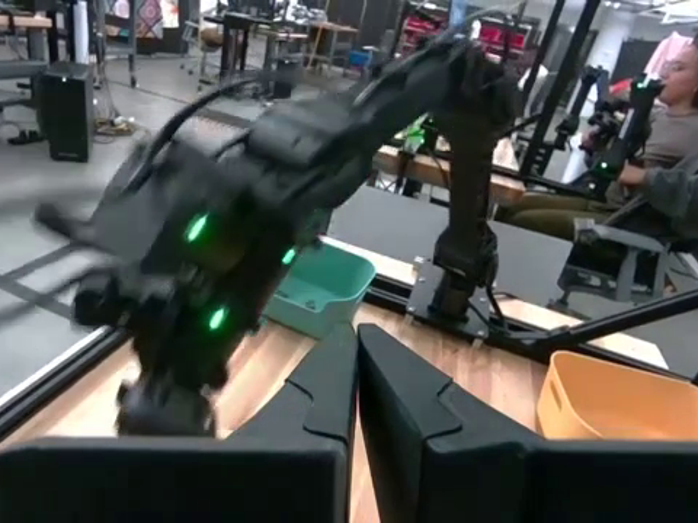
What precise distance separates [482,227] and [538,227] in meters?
1.332

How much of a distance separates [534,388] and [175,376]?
54.7 centimetres

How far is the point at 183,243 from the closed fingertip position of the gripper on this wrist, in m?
0.157

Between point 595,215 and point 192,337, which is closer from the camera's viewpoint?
point 192,337

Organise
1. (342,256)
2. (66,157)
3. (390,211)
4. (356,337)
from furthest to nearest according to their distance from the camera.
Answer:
(66,157) > (390,211) > (342,256) > (356,337)

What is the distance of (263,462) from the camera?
34 mm

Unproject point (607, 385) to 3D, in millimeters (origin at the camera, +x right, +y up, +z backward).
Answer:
(322, -156, -608)

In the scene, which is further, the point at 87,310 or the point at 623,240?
the point at 623,240

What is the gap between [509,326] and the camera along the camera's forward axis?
76.2cm

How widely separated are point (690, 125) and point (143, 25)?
18.323ft

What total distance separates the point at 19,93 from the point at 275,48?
2871mm

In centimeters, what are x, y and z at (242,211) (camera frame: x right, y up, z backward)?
(-5.9, 2.8, -25.6)

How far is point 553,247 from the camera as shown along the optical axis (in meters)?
1.664

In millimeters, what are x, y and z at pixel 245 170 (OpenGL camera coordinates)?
(-60, 52, -266)

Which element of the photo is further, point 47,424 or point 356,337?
point 47,424

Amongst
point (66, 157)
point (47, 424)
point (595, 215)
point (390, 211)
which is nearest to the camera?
point (47, 424)

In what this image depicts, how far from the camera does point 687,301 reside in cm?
63.4

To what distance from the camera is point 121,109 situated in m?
4.360

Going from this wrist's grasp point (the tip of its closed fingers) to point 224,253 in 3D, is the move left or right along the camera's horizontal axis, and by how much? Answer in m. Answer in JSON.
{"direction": "left", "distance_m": 0.072}

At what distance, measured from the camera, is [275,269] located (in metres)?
0.296

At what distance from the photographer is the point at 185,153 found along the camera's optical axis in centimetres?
23.7

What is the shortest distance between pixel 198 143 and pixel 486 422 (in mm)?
221

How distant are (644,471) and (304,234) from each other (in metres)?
0.270

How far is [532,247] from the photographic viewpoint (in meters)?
1.659

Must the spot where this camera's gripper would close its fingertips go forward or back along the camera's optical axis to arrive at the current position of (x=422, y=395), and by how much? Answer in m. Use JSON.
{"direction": "back", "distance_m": 0.040}

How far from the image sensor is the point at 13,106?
349.2 centimetres

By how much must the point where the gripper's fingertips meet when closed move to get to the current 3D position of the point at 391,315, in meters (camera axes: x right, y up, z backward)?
(0.064, -0.066, -0.638)
